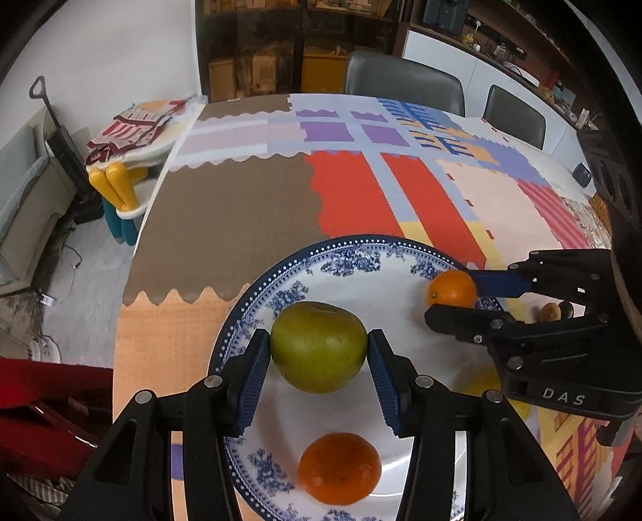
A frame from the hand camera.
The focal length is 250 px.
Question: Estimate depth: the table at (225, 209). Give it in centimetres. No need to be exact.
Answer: approximately 21 centimetres

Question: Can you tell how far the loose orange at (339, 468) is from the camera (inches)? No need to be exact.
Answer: approximately 3 inches

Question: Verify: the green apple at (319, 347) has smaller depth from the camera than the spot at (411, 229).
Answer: yes

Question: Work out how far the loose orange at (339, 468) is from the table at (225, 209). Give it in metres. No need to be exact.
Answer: approximately 0.21 metres

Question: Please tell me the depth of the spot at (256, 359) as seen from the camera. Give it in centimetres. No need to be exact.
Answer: approximately 9 centimetres

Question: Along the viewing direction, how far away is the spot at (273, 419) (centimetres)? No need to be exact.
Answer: approximately 12 centimetres

